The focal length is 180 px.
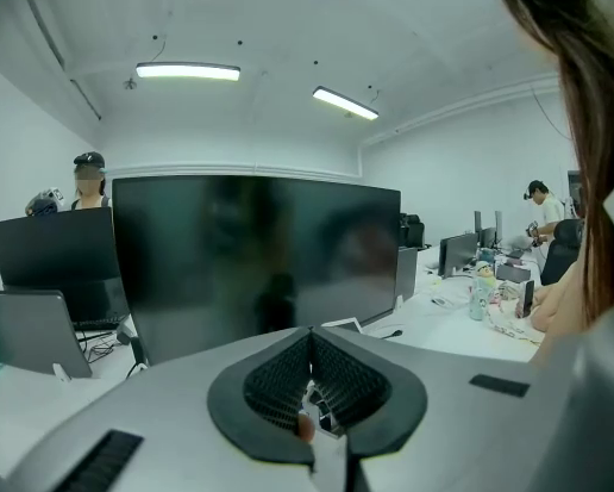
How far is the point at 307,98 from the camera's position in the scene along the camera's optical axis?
2.562m

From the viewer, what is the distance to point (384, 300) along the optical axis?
47.4 cm

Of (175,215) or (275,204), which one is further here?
(275,204)

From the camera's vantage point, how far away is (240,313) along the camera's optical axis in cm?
30.1

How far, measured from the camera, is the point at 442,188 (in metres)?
2.441

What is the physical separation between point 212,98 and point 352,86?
2.297 metres

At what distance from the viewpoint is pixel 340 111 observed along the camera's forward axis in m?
2.921

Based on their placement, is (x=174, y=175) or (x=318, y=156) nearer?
(x=174, y=175)

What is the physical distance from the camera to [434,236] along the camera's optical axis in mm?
2672

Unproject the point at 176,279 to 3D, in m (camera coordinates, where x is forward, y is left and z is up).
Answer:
(0.246, 0.204, -0.053)

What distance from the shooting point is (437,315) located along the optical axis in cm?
60.0

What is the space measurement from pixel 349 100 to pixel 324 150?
145.3 cm

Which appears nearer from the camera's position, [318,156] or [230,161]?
[230,161]

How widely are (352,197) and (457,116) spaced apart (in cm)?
334.0

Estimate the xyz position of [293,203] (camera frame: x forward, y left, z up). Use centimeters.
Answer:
(31.4, 2.4, 7.6)

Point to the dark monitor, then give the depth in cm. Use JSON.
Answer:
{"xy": [257, 256], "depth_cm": 30.0}

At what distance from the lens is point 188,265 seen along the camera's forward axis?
251 mm

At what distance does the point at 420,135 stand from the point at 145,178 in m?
3.742
